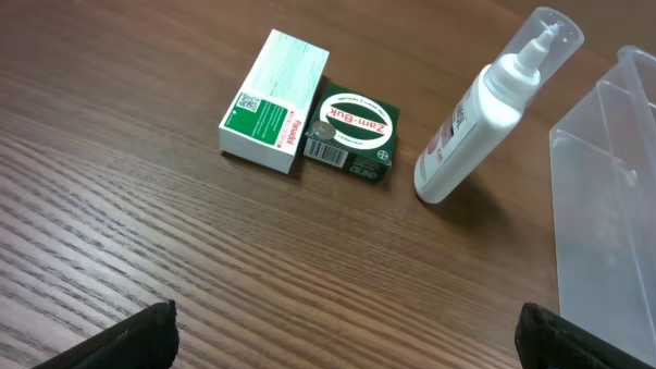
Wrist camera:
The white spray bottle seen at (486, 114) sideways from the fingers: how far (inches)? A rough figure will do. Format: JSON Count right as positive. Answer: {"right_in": 3}
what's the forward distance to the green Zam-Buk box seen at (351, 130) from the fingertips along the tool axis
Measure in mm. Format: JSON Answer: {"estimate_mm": 182}
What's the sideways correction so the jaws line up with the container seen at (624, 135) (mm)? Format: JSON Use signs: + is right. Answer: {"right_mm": 205}
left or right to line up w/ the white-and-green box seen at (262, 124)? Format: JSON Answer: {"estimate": "left"}
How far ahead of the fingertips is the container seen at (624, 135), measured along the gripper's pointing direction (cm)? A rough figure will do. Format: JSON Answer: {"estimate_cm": 18}
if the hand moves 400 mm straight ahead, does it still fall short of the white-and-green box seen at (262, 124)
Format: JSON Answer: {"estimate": false}
